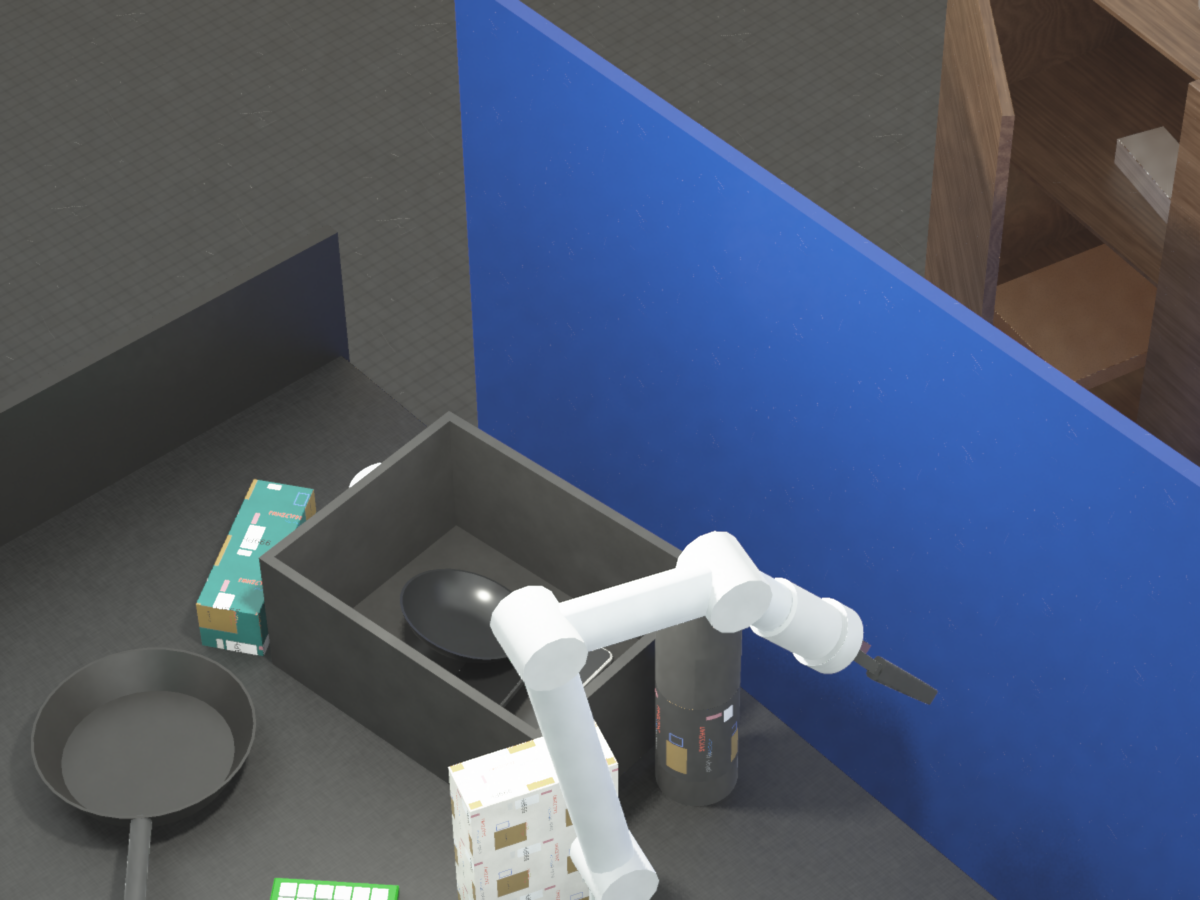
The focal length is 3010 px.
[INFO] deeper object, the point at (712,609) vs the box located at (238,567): box located at (238,567)
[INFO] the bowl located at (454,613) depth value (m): 3.35
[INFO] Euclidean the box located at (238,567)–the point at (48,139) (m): 2.10
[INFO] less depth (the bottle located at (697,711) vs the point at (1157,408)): bottle located at (697,711)
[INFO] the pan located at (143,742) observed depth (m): 3.26
